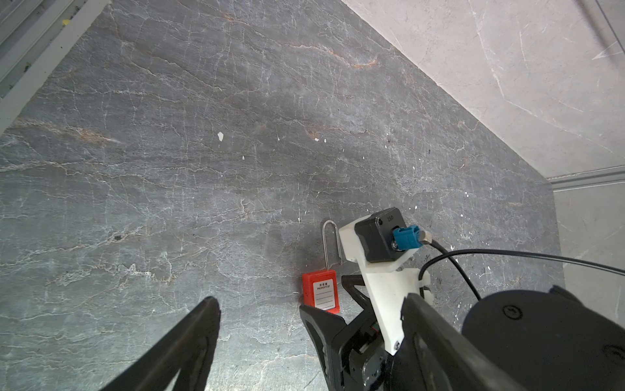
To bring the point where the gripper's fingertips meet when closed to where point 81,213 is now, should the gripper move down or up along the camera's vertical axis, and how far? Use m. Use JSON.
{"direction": "up", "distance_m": 0.027}

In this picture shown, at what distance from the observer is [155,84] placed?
0.776 feet

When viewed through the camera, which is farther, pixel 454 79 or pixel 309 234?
pixel 454 79

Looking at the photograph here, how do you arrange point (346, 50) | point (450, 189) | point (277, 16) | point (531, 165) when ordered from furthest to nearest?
point (531, 165), point (450, 189), point (346, 50), point (277, 16)

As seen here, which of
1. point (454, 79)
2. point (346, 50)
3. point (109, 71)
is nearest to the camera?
point (109, 71)

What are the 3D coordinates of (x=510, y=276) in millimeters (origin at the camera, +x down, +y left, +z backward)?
(192, -448, -493)

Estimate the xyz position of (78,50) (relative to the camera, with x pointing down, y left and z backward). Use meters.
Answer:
(-0.122, 0.227, -0.212)

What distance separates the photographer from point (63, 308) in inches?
6.95

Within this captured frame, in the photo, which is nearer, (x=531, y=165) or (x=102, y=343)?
(x=102, y=343)

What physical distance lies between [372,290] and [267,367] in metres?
0.157

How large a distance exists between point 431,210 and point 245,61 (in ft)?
1.263

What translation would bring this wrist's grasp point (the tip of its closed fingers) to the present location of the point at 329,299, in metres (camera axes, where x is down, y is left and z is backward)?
(0.076, -0.021, -0.165)

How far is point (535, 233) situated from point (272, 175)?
739 millimetres

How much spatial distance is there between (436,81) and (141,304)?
62.0cm

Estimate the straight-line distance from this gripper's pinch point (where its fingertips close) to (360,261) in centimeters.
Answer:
8.8

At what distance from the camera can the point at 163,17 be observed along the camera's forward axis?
0.254 meters

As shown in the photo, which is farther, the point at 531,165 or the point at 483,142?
the point at 531,165

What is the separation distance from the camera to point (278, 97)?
0.303m

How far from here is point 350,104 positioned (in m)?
0.363

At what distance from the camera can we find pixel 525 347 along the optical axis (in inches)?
3.51

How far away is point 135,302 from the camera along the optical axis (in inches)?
7.75

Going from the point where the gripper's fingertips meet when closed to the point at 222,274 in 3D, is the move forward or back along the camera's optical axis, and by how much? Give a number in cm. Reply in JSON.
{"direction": "forward", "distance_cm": 13.8}

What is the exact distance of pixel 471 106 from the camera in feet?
1.785

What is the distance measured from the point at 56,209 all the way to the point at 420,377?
28.2cm

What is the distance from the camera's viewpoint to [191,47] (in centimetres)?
26.2

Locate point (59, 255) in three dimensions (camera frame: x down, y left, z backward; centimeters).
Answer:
(5.5, 20.9, -18.1)

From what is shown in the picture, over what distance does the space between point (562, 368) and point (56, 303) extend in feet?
1.027
